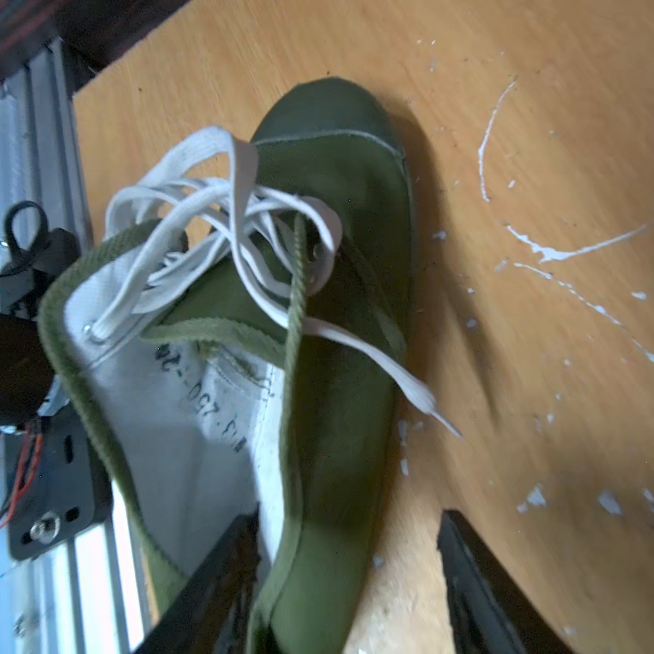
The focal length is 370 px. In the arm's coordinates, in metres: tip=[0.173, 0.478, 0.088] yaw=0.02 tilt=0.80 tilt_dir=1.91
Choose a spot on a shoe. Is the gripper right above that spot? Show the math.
Shoe: pixel (185, 407)
Where the gripper would land: (372, 508)
Gap right in the image ~ -0.075 m
Gap up in the image ~ 0.034 m
Image right, in the arm's axes = (cos(yaw), sin(yaw)) = (cos(0.02), sin(0.02)) = (1.000, 0.020)
Image up, in the arm's axes = (-sin(yaw), cos(yaw)) = (-0.020, 1.000)
Move = gap right * image right + gap up * image up = -0.075 * (1.000, 0.020) + 0.034 * (-0.020, 1.000) = (-0.076, 0.033) m
Target = tip + move = (0.173, 0.478) + (-0.076, 0.033) = (0.097, 0.511) m
Length of the move = sqrt((-0.076)**2 + 0.033**2) = 0.083 m
Lined up (within 0.02 m)? 0.083 >= 0.02, so no
